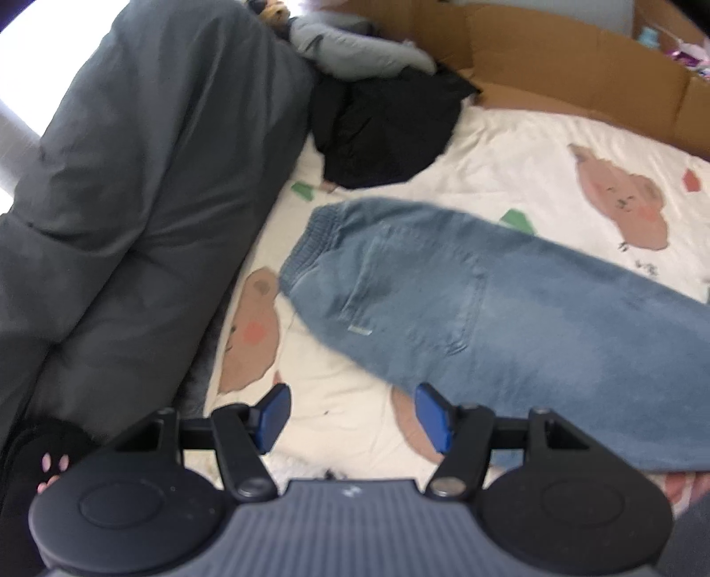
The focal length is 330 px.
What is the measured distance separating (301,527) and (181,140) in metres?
0.47

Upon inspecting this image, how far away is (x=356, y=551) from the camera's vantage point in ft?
0.14

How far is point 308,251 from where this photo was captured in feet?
1.42

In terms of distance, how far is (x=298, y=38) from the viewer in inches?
16.81

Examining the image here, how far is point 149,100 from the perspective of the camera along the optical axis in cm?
30.7

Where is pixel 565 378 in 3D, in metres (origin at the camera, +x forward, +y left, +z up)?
(0.317, -0.242, -0.081)

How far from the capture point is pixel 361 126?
48.5 centimetres

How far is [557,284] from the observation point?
35.2 cm

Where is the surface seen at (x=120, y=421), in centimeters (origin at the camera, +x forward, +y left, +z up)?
(36.7, 33.6, -16.2)

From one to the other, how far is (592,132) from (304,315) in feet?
1.98

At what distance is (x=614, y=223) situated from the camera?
365 millimetres

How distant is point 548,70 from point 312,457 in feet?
2.78

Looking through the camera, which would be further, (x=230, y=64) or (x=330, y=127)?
(x=330, y=127)

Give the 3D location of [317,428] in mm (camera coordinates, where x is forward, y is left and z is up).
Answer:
(401, 48, -153)

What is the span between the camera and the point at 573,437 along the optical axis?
7.2 cm

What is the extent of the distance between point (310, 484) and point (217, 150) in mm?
478

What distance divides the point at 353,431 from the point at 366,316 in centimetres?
14.3

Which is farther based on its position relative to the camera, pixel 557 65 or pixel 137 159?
pixel 557 65

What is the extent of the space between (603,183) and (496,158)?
18.8cm

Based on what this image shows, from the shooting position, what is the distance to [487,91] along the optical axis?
56.3 cm
